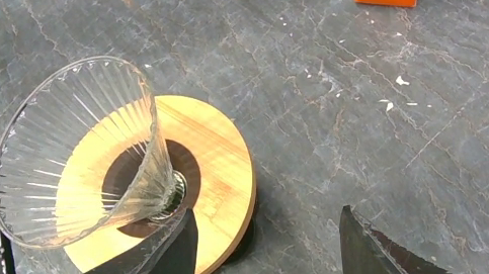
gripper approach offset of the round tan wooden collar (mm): 84
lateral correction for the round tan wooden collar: left
